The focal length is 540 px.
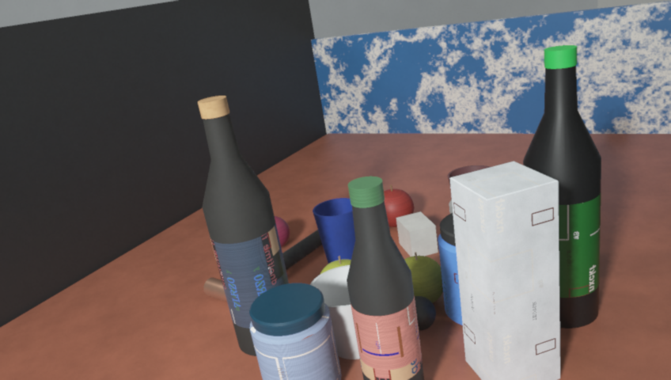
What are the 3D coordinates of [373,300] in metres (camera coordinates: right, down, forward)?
(0.033, 0.097, 0.477)

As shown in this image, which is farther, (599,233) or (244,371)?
(244,371)

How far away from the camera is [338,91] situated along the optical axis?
1.477 m

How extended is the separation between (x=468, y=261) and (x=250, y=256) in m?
0.234

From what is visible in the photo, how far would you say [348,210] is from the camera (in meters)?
0.794

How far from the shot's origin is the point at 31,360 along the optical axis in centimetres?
71.0

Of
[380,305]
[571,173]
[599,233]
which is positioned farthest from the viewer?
[599,233]

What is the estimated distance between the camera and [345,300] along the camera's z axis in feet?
2.157

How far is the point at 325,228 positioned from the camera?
2.463ft

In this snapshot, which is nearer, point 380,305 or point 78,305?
point 380,305

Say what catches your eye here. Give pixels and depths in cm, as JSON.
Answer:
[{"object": "box", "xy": [509, 271], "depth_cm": 47.6}, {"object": "jar", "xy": [293, 334], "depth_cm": 52.0}, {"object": "cup", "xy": [335, 228], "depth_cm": 74.6}, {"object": "bottle", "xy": [239, 222], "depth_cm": 58.1}]

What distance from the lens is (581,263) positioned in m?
0.573

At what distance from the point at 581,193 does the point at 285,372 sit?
344 mm

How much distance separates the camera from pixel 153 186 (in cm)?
103.7

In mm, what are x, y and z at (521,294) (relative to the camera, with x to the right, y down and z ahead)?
(167, 94, 488)

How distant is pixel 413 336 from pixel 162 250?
23.76 inches

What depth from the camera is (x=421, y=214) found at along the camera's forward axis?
836 millimetres

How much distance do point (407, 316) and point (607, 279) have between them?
1.087ft
